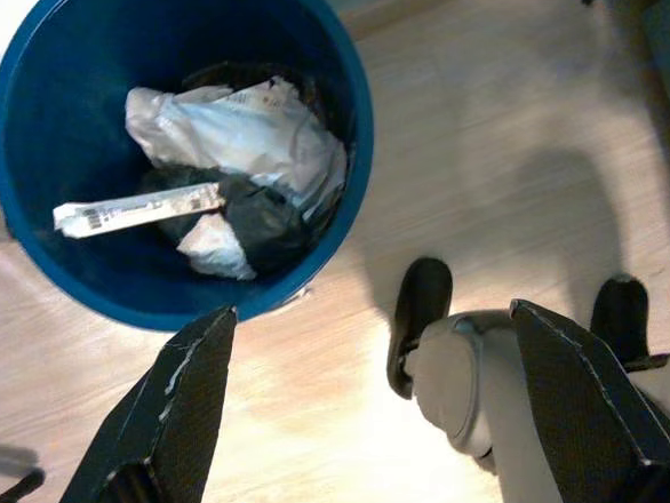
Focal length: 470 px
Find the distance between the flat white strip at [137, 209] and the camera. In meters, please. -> roughly 0.401 meters
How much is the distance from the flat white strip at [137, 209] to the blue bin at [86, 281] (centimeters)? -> roughly 7.5 centimeters
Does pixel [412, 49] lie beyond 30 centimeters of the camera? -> yes
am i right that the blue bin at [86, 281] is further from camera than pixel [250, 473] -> no
